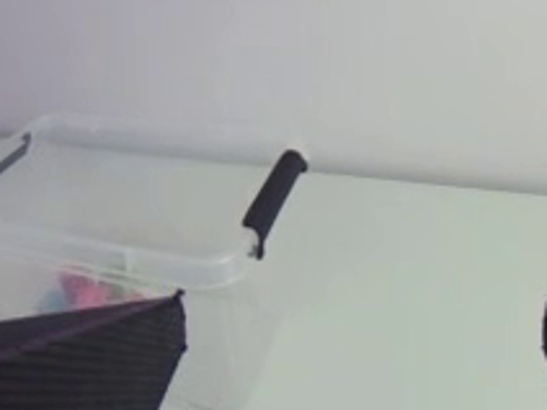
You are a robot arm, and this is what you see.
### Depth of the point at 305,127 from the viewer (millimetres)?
Roughly 767 mm

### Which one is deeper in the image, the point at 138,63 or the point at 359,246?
The point at 138,63

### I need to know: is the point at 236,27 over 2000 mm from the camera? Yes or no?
No

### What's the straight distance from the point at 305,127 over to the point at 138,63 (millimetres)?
Roughly 252 mm

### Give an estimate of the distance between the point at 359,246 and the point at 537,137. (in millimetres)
Roughly 267 mm

